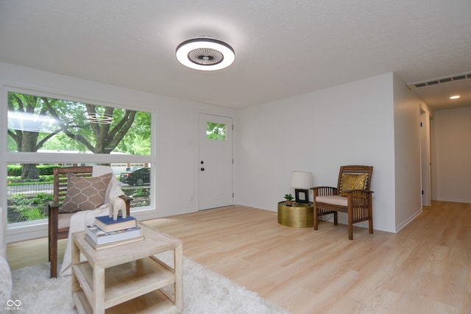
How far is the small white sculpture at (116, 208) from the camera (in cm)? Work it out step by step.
Edge pixels: (116, 196), (116, 219)
True span ≈ 15.5 cm
Apparent span = 219 − 196 = 23 px
Focal length ≈ 230 px
Depth = focal length × true span / apparent span = 230 × 15.5 / 23 = 155.0 cm
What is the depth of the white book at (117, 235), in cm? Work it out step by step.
Edge pixels: (86, 235), (142, 235)
True span ≈ 35.3 cm
Apparent span = 142 − 86 = 56 px
Depth = focal length × true span / apparent span = 230 × 35.3 / 56 = 145.0 cm
